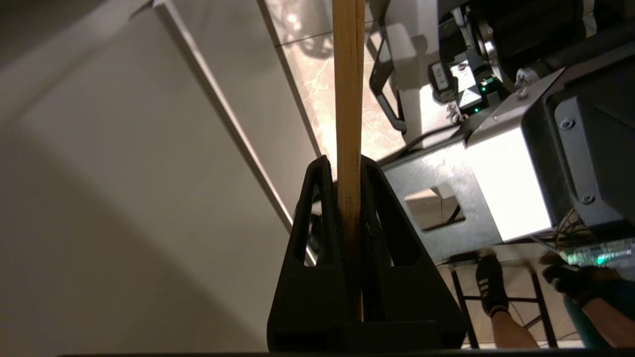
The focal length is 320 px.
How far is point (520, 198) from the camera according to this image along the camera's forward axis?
32.7 centimetres

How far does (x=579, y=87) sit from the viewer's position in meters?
0.26

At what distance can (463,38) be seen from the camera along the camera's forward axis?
22.03 inches

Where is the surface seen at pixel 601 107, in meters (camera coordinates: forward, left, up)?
(0.250, -0.224, 0.060)

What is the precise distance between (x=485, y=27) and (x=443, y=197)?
0.36m

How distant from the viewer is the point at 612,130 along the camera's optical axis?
249mm

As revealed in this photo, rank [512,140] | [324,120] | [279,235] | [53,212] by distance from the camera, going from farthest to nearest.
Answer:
1. [324,120]
2. [279,235]
3. [512,140]
4. [53,212]

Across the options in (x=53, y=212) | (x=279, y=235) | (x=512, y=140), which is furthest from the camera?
(x=279, y=235)

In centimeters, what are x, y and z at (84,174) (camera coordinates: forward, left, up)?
(24.4, 17.7, 0.7)

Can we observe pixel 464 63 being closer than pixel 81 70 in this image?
No

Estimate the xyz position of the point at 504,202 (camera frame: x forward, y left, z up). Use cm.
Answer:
(33.4, -19.7, -2.0)

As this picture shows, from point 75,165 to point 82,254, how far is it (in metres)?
0.07

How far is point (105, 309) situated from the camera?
23.7cm

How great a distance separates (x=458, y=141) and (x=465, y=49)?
0.34 m

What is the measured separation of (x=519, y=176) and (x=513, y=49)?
34.2 centimetres

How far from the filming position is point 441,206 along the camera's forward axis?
1.252 ft

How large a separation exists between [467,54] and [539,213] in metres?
0.36

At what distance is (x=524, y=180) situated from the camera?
317 mm

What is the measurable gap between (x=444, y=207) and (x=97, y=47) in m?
0.39

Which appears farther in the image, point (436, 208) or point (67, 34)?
point (436, 208)

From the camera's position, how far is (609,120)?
9.84 inches

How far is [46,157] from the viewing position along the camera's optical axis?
221mm
